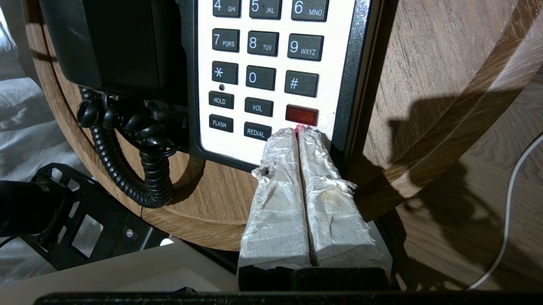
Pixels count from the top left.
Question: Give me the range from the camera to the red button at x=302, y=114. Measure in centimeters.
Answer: Its depth is about 12.5 centimeters.

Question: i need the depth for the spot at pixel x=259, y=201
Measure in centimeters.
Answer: 8.7 centimeters from the camera.

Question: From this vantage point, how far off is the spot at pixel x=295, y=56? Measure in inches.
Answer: I'd estimate 4.7 inches.

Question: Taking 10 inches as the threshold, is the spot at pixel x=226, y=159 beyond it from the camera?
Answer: No

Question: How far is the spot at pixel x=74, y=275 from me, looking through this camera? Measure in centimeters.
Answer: The depth is 24.0 centimeters.

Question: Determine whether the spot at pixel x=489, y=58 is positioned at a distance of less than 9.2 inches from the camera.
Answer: Yes

